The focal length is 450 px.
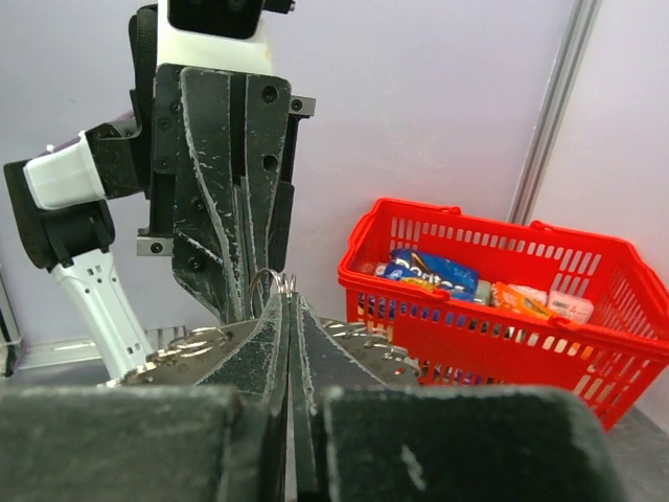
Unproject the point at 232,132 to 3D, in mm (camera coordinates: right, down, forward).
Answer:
(-45, -53, 196)

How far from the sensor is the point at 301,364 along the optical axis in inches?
3.49

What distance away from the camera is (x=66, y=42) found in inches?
22.96

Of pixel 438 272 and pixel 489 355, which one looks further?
pixel 438 272

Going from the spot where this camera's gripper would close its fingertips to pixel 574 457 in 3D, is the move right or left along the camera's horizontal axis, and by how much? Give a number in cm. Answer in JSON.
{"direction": "right", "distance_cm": 3.2}

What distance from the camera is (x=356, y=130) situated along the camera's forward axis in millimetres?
814

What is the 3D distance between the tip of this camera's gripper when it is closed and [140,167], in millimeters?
211

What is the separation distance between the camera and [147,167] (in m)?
0.31

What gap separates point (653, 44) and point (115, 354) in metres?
0.90

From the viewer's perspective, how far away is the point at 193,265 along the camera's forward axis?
0.21 m

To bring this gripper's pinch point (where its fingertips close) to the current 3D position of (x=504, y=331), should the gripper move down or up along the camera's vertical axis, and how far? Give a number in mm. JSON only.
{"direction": "down", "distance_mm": 89}

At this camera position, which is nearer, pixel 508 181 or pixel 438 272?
pixel 438 272

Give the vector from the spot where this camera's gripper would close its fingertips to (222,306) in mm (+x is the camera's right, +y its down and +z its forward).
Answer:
(-34, 6, 44)

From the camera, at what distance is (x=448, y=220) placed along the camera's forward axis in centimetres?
87.5

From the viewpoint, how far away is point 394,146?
0.86 meters

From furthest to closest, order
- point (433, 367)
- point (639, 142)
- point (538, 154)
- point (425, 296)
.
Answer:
point (538, 154) → point (639, 142) → point (433, 367) → point (425, 296)

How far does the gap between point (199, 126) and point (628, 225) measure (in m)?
0.84

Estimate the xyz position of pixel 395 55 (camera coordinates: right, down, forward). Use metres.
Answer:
(0.101, -0.330, 0.771)

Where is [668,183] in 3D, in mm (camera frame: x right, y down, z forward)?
(519, -105, 745)

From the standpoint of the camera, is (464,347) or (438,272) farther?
(438,272)

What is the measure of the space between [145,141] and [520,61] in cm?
76.7

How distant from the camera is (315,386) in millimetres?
77

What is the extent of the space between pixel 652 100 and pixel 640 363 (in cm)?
42.7

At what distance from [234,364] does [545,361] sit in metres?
0.63

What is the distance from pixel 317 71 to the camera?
2.430ft

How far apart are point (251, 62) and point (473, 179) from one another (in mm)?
804

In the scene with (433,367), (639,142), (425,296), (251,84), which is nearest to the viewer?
(251,84)
